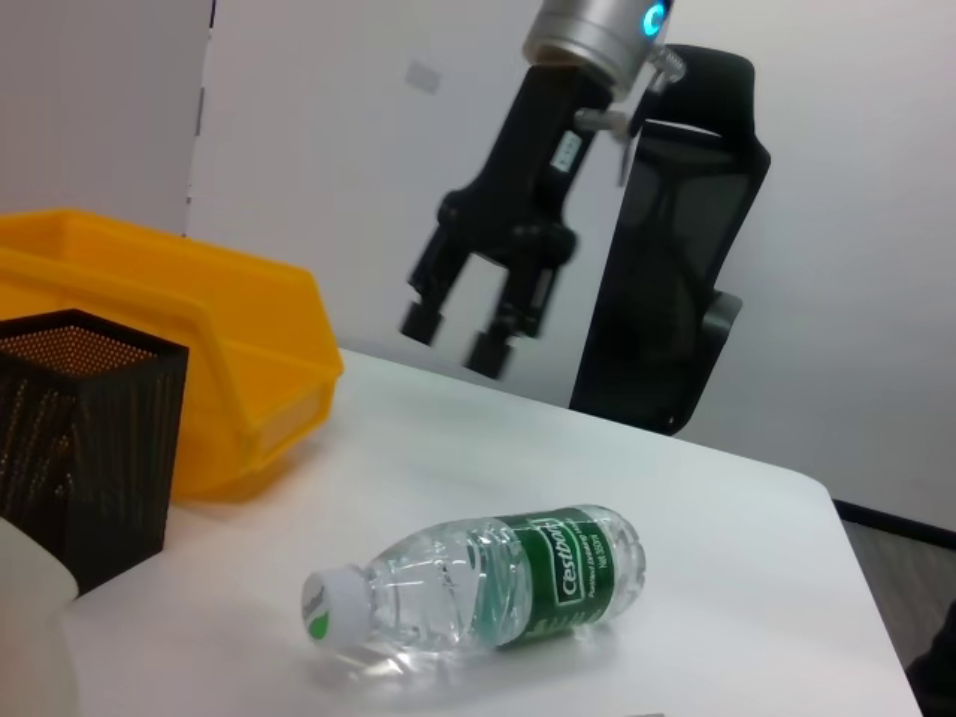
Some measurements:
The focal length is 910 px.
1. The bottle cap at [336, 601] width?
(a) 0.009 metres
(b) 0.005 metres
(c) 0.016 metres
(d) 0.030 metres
d
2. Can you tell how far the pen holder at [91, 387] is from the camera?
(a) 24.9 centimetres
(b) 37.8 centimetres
b
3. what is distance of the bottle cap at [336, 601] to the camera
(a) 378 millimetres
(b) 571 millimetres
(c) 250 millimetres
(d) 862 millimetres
a
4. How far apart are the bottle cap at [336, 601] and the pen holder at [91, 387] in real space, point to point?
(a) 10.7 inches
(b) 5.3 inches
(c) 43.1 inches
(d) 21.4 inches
b
